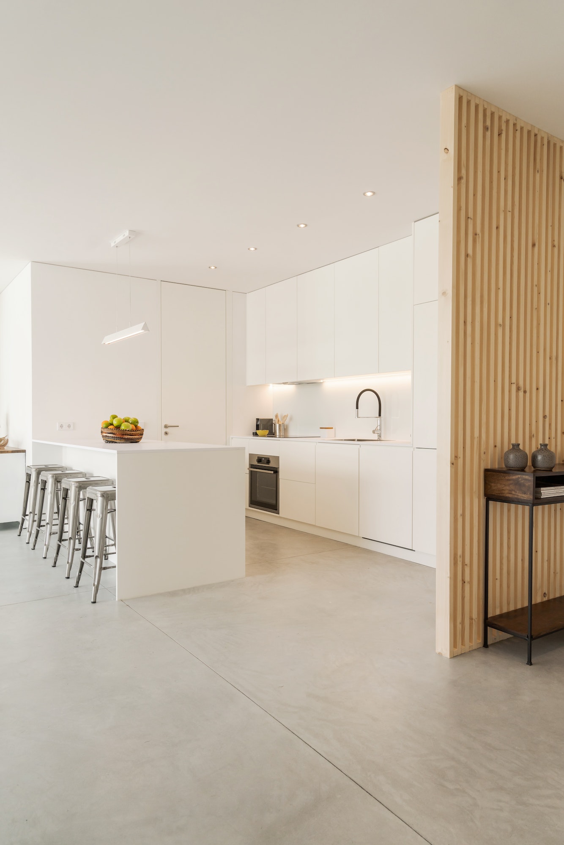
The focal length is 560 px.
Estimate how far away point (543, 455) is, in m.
2.752
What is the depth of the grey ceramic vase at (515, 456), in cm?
270.1
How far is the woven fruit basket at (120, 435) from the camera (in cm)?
462.1
